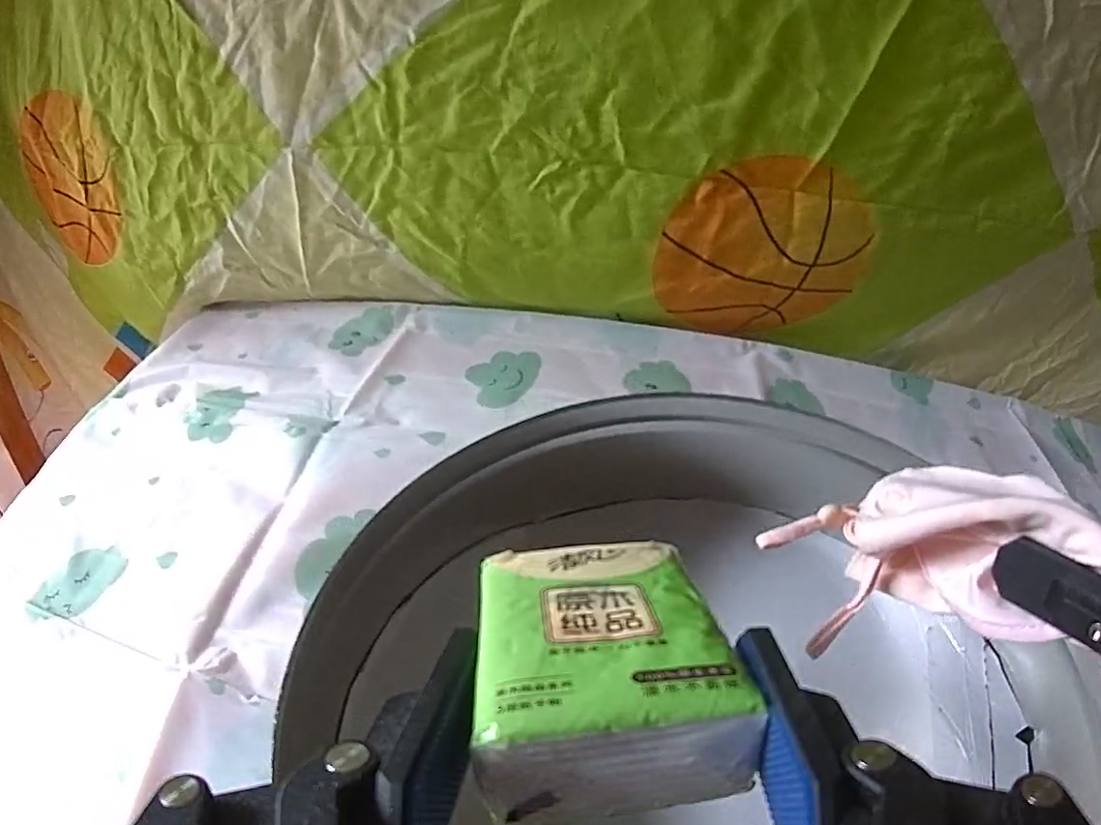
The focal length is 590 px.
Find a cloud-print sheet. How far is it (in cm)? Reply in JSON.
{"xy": [113, 641], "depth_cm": 18.1}
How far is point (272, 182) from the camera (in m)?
0.311
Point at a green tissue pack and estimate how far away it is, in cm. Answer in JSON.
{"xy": [613, 693], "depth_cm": 9.2}
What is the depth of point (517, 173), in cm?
32.0
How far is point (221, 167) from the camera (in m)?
0.297
